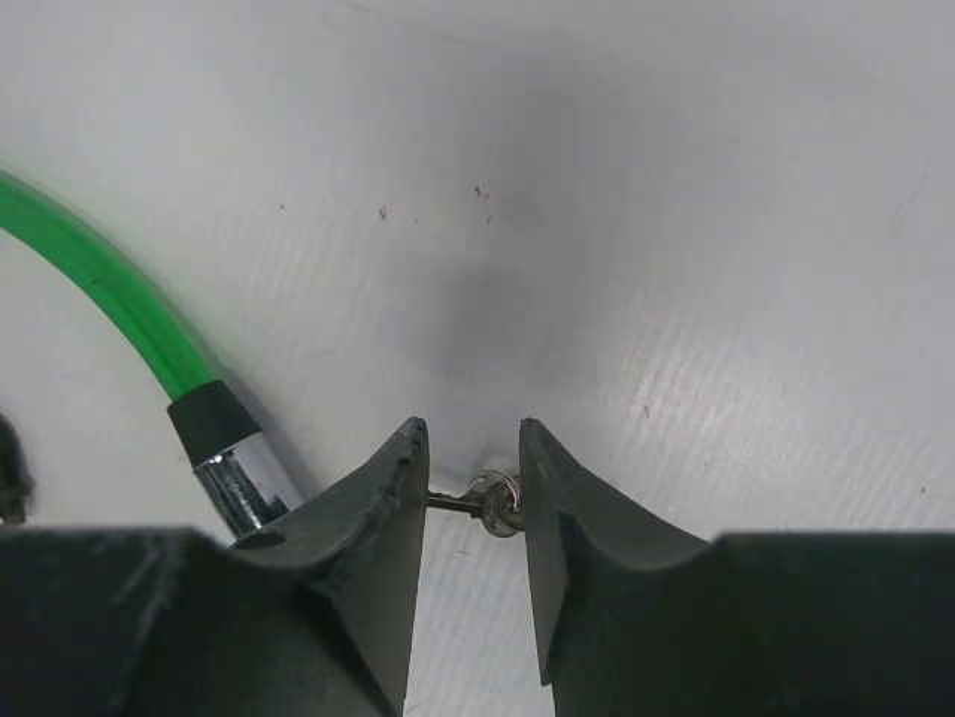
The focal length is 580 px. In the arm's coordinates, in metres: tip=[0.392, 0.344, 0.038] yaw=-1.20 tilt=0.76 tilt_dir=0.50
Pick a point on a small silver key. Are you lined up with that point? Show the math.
Small silver key: at (490, 505)
Going straight down, the gripper lands at: (481, 416)
Error right in the image ≈ 0.002 m
Error up in the image ≈ -0.025 m
Image right, in the arm's axes = (cos(yaw), sin(yaw)) = (cos(-1.20), sin(-1.20)) = (0.362, -0.932)
Image up, in the arm's axes = (-sin(yaw), cos(yaw)) = (0.932, 0.362)
Move = error right × image right + error up × image up = 0.002 × (0.362, -0.932) + (-0.025) × (0.932, 0.362) = (-0.023, -0.011) m
New position = tip + move = (0.392, 0.344) + (-0.023, -0.011) = (0.369, 0.333) m
Length of the move = √((-0.023)² + (-0.011)²) = 0.025 m
Lined up (within 0.02 m)? 0.025 ≥ 0.02, so no
